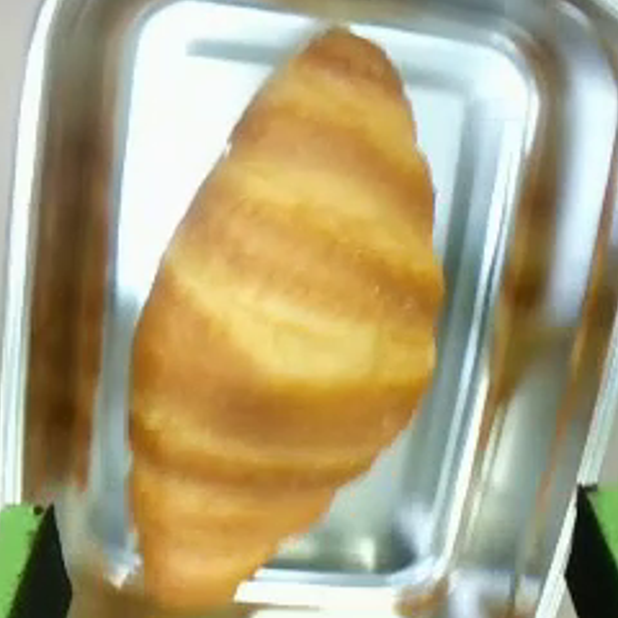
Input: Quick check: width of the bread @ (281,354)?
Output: I'd say 6.4 centimeters.
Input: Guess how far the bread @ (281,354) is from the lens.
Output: About 18.9 centimeters.
